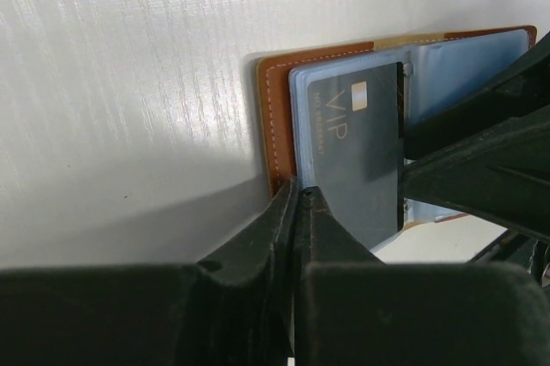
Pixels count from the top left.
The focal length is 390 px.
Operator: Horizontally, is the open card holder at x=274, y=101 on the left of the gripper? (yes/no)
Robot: yes
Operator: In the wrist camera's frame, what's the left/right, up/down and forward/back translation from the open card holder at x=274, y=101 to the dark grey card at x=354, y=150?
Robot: right: 3.1 centimeters; down: 1.8 centimeters; forward: 2.5 centimeters
